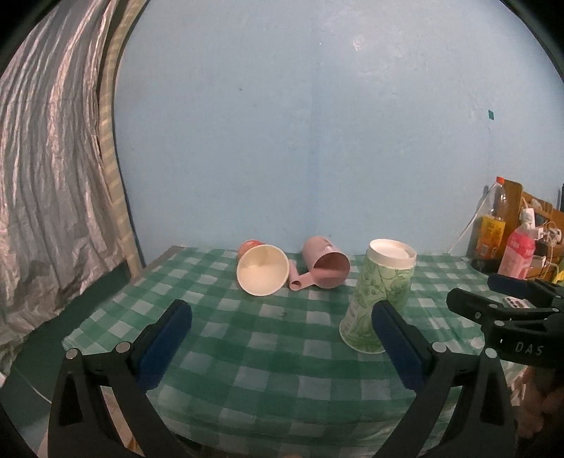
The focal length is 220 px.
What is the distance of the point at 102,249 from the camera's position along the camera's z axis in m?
0.43

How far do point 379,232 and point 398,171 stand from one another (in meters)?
0.16

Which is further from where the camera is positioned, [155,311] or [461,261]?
[461,261]

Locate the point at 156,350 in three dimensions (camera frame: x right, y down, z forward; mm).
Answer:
(-48, 44, 65)

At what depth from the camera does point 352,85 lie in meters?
0.39

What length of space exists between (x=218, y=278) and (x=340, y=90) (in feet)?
1.59

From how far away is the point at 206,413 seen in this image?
0.505ft

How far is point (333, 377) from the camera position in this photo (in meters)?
0.20

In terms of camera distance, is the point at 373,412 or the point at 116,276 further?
the point at 116,276

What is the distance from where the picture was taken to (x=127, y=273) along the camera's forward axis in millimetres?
494

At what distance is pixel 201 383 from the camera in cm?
18.9

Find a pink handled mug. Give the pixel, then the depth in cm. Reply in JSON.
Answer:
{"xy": [326, 266], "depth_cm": 41.8}

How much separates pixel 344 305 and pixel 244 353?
0.601 ft

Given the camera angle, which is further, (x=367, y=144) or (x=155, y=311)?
(x=367, y=144)

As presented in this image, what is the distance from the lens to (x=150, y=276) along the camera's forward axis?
1.266 feet

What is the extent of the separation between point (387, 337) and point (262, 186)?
44.5 cm

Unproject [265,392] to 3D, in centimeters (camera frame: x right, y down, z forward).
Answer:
(-1.6, 16.5, 18.7)

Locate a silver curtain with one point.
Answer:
(46, 176)

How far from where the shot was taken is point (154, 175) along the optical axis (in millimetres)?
488

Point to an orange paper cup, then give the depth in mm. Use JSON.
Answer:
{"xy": [261, 268], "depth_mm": 387}
